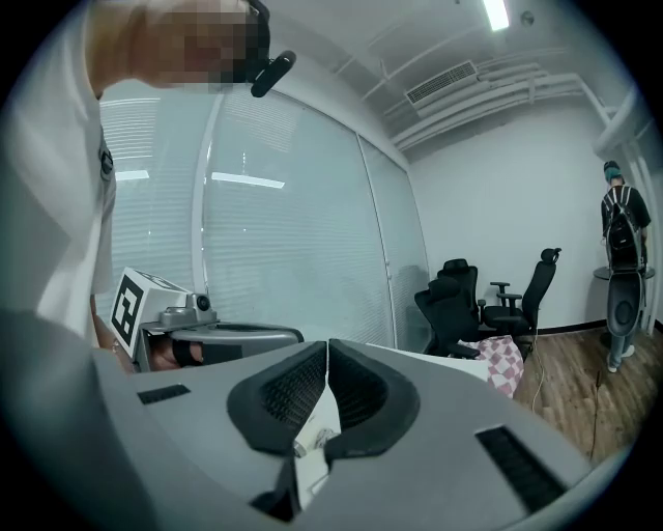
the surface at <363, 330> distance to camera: 90 cm.
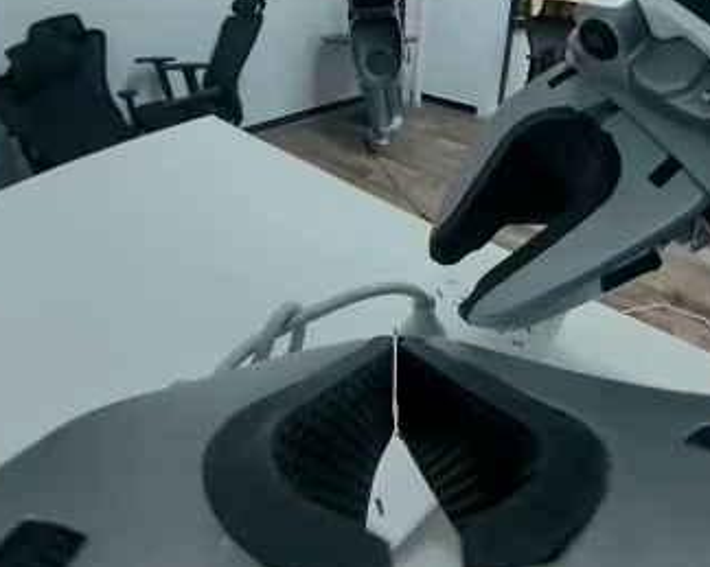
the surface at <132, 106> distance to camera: 140 cm.
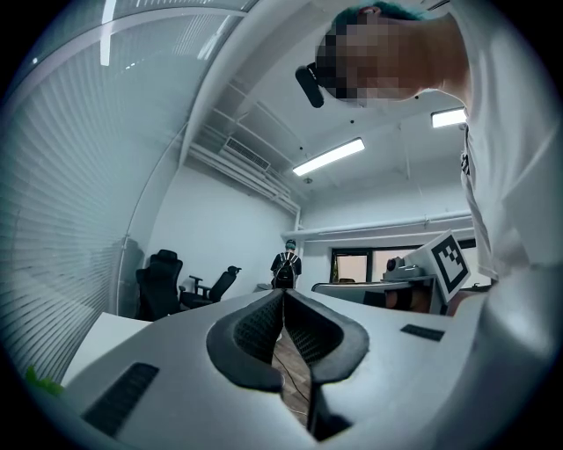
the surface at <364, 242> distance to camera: 270 cm.
